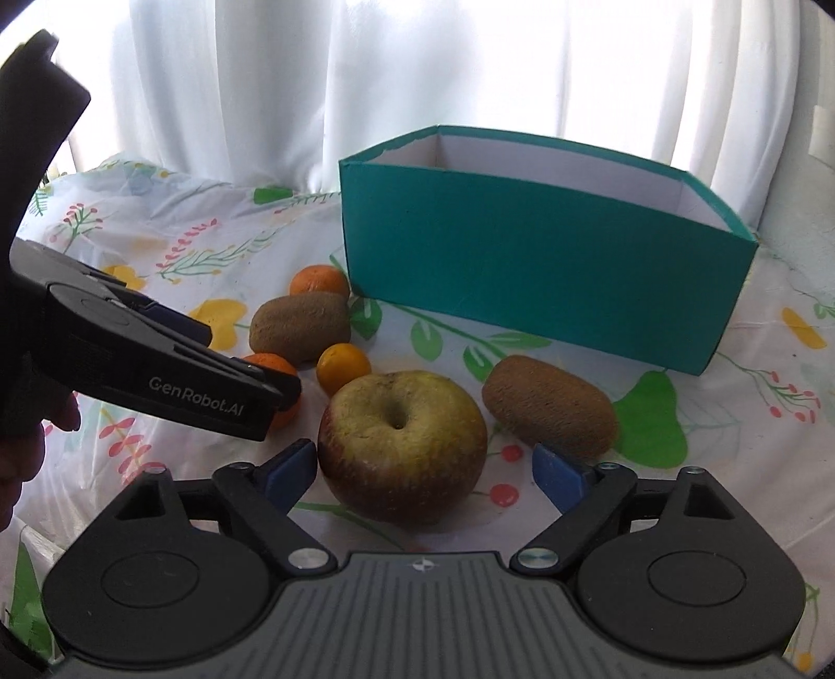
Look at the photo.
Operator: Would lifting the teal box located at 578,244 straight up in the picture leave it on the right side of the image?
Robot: Yes.
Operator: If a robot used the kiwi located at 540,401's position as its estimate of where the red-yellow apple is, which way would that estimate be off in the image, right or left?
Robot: Right.
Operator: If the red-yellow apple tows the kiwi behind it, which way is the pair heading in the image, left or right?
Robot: Left.
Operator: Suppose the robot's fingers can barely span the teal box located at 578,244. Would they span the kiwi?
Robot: Yes.
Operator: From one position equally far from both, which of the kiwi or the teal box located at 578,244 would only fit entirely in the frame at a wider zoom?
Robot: The teal box.
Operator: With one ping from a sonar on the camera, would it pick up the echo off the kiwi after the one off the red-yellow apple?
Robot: Yes.
